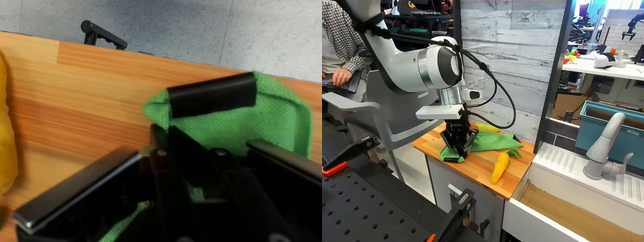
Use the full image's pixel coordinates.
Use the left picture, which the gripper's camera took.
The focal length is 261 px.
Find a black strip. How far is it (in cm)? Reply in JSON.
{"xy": [213, 96], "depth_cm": 15.9}
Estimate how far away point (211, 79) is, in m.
0.164
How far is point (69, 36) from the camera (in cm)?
78.7
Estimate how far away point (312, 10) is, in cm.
63.7
